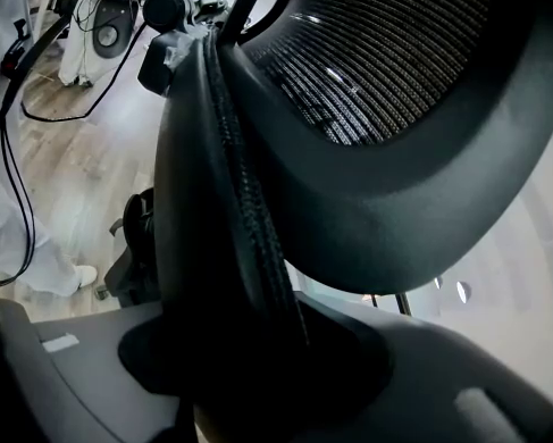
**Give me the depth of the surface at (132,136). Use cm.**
92.4 cm

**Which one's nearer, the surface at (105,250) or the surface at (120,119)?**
The surface at (105,250)

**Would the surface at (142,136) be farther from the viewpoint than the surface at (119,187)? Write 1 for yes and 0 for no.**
1

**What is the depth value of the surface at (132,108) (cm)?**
98.2 cm

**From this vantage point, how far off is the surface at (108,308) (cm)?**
54.0 cm

